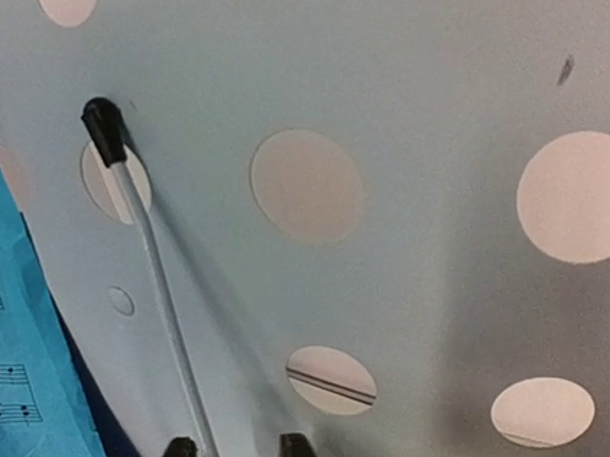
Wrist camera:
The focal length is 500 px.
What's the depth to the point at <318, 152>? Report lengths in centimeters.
approx. 8 cm
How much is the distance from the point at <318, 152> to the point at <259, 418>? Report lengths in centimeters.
approx. 7 cm
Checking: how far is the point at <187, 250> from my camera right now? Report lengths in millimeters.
approx. 96 mm
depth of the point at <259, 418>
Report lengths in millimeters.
approx. 114 mm
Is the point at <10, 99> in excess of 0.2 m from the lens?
no
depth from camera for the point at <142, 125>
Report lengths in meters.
approx. 0.09 m
